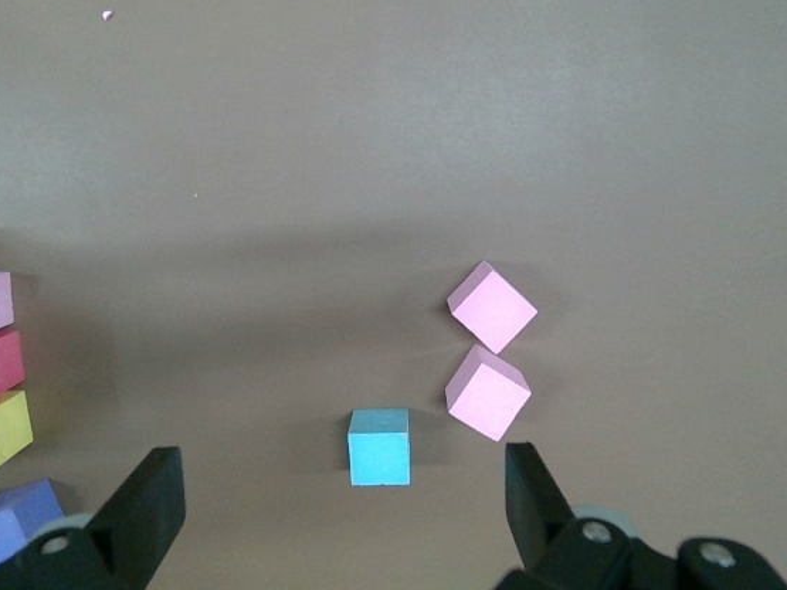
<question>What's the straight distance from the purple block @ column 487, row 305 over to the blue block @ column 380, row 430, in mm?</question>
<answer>173 millimetres</answer>
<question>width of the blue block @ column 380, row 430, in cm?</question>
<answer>6.1 centimetres</answer>
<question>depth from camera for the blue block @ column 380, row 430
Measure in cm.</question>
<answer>57.0 centimetres</answer>
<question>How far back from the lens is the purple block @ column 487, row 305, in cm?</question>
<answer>53.3 centimetres</answer>
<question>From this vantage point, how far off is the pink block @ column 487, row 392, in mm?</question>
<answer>545 millimetres</answer>
